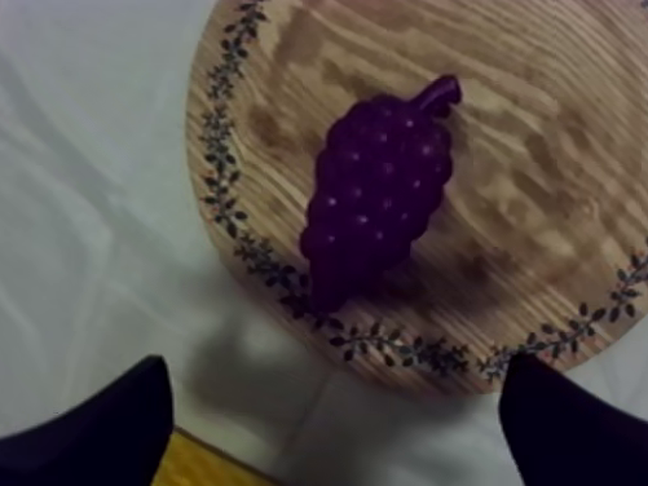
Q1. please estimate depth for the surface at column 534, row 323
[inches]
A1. About 11.3 inches.

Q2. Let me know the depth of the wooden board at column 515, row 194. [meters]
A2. About 0.281 meters.

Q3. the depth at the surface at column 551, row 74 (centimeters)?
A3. About 26.4 centimeters.

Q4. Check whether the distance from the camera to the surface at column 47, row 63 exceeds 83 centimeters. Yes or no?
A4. No.

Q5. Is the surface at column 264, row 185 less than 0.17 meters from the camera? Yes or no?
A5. No.

